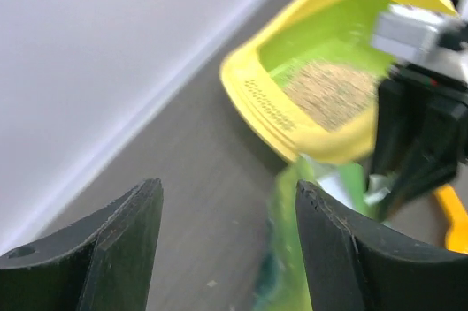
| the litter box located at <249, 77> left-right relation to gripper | right |
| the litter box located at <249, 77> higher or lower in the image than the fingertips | higher |
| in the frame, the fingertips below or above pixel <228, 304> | above |
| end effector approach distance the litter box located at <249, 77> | 35.3 centimeters |
